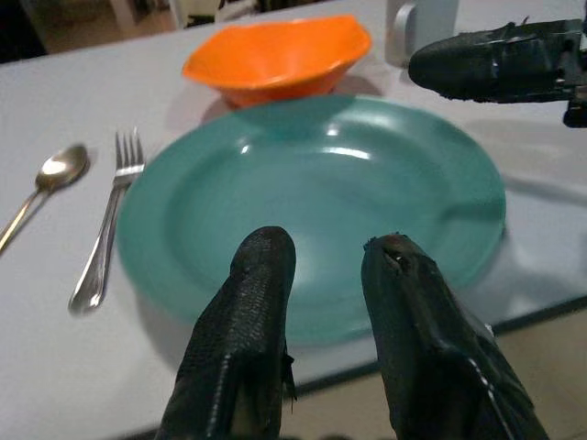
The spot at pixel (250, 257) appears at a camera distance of 8.0 cm.
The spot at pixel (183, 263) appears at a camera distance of 21.1 cm.
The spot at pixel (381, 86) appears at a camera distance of 38.6 cm.
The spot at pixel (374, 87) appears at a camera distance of 38.5 cm.
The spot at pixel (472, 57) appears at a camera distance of 16.6 cm.
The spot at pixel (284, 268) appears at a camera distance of 8.2 cm.
